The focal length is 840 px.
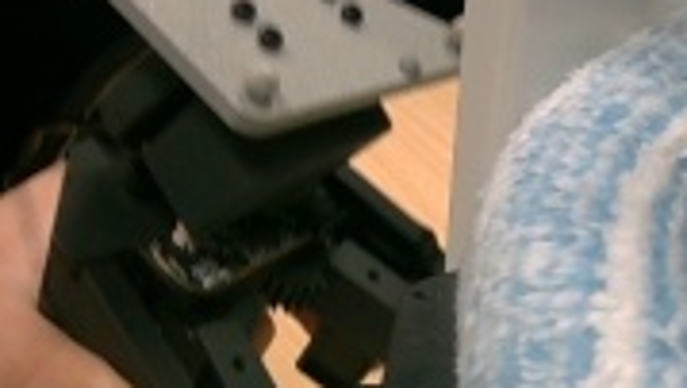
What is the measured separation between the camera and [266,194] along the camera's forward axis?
158mm

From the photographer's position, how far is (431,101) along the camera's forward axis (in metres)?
0.64

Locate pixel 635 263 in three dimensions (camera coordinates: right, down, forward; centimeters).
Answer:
(2.7, 0.6, 7.4)

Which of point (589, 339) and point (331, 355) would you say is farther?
point (331, 355)

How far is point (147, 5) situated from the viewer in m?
0.15

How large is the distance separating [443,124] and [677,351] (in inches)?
21.43

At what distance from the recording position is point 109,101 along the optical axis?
0.17 m

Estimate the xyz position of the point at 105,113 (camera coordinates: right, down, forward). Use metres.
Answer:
(-0.045, -0.015, 0.175)

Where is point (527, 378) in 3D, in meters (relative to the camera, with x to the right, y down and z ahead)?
(0.016, 0.016, 0.068)

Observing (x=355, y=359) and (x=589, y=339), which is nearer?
(x=589, y=339)

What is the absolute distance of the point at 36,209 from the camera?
0.20 m

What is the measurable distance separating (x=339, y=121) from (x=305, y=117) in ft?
0.06

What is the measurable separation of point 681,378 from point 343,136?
0.348 ft

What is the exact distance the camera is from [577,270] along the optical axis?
0.244 feet

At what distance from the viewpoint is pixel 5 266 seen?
0.19 metres

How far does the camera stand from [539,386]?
67 mm

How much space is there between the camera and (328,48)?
0.512 ft

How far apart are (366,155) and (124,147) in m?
0.39

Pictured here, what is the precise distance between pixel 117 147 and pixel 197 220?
0.107 feet

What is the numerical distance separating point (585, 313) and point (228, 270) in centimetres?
11.9
